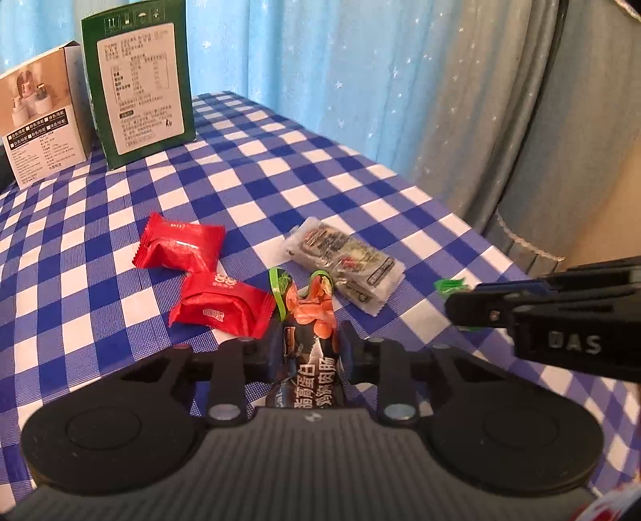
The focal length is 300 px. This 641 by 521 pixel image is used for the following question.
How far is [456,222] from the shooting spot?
0.274m

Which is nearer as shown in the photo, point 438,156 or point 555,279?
point 555,279

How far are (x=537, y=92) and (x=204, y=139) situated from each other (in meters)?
1.040

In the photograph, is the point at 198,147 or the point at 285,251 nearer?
the point at 285,251

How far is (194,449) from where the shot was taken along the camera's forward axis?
0.154 feet

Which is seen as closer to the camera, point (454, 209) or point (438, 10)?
point (438, 10)

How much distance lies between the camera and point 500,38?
61.1cm

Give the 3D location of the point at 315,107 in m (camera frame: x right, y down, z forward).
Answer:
(0.007, -0.377, 0.708)

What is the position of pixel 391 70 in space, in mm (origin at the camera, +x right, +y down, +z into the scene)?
(207, -480, 660)

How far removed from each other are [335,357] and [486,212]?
1167 millimetres

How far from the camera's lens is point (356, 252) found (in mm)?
205

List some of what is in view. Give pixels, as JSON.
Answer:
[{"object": "clear grey packet", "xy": [347, 261]}]

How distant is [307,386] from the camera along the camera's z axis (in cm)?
12.3

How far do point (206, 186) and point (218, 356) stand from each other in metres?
0.232

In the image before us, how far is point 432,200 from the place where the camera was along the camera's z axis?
297 millimetres

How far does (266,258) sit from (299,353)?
0.106 m

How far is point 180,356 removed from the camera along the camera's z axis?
3.30 inches

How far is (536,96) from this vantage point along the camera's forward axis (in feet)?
2.286
